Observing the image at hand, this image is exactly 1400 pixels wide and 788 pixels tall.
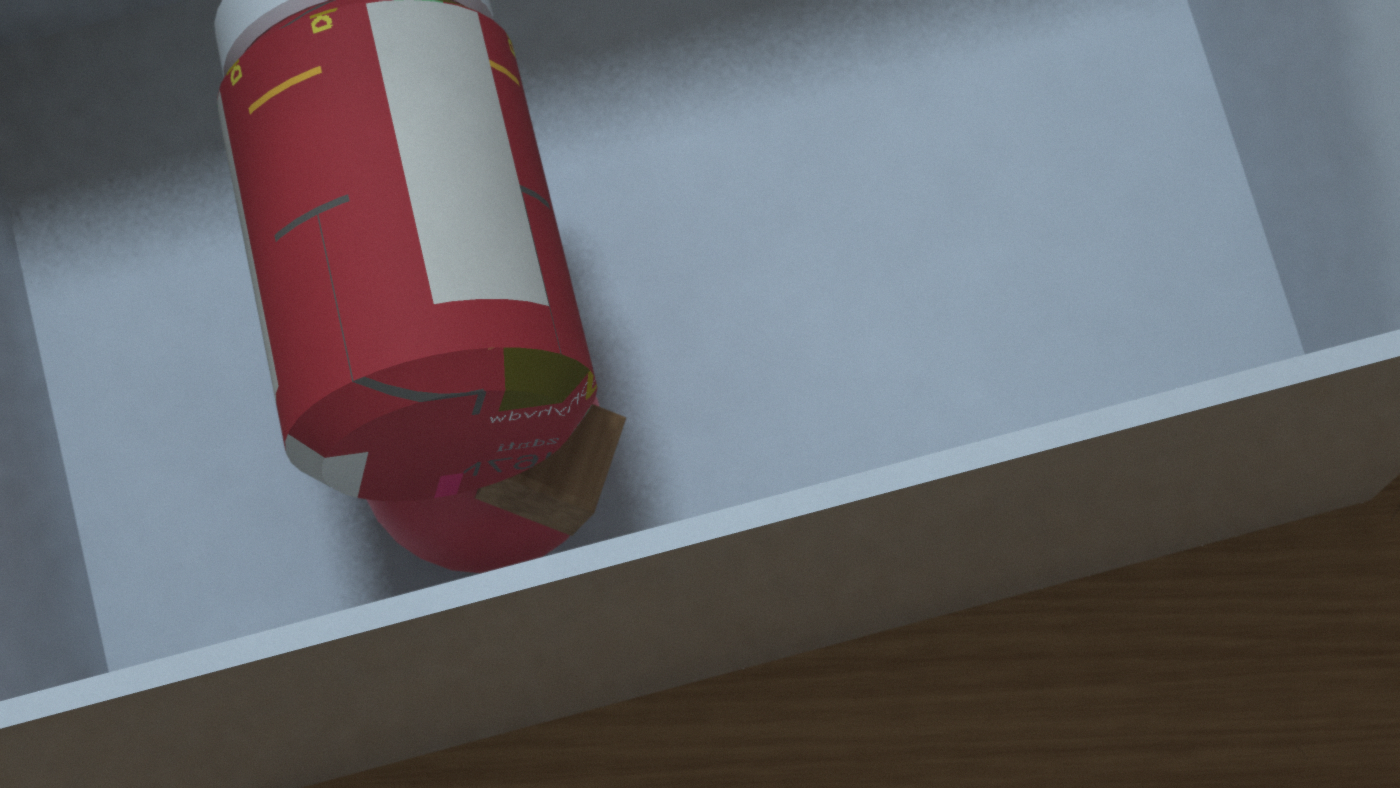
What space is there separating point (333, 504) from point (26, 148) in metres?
0.118

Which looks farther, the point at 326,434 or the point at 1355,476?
the point at 1355,476

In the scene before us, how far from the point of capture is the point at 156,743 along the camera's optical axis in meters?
0.518

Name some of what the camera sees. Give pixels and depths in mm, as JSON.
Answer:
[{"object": "jar", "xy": [399, 243], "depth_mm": 514}]

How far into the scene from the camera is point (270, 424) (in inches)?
25.42

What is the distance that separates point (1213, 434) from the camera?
50.0cm

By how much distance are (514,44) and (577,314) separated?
0.151 metres

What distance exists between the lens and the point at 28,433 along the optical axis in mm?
612

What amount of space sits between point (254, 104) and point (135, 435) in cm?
13.6

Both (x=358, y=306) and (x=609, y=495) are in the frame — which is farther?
(x=609, y=495)

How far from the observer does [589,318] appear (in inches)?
25.62

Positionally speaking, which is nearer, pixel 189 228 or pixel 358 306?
pixel 358 306

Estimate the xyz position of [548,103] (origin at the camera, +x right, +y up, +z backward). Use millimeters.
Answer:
(-37, 71, -664)

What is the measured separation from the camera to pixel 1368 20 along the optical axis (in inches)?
21.15

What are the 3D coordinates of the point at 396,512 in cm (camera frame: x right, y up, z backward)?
(-6.7, -2.6, -59.7)

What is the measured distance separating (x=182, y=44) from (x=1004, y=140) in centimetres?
20.3

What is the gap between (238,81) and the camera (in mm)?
542

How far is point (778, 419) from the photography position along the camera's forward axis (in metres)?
0.644
